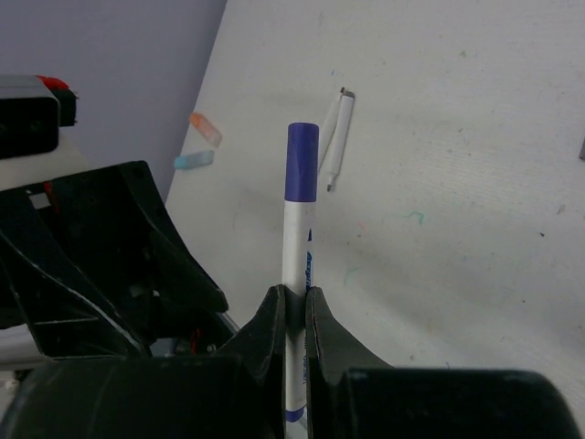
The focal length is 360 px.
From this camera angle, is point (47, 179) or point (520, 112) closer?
point (47, 179)

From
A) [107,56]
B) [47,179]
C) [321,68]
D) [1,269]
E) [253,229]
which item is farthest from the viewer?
[107,56]

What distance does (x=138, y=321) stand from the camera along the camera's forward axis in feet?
0.804

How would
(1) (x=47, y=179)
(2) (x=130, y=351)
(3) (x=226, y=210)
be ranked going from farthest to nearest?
(3) (x=226, y=210) > (1) (x=47, y=179) > (2) (x=130, y=351)

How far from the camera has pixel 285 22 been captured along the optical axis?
517 millimetres

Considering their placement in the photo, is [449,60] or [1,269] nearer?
[1,269]

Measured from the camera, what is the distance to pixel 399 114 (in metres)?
0.349

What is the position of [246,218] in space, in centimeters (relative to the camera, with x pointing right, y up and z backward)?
(-7.6, 1.0, -51.3)

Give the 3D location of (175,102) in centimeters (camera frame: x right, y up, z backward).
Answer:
(-24.6, 24.3, -71.1)

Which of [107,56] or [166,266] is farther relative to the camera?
[107,56]

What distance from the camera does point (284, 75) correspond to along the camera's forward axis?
1.628ft

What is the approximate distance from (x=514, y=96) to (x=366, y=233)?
0.168m

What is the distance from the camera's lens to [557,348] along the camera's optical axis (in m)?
0.232

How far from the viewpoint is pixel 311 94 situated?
17.71 inches

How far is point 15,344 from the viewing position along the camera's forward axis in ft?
1.383

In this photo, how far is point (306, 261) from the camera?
0.140m

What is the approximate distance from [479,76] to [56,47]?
24.62 inches

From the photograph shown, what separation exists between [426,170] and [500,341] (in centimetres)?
15.0

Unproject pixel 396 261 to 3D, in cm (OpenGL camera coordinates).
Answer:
(8.8, -3.3, -32.8)

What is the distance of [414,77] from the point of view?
0.343 metres

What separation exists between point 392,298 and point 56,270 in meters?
0.257

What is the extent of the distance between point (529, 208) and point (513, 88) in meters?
0.096
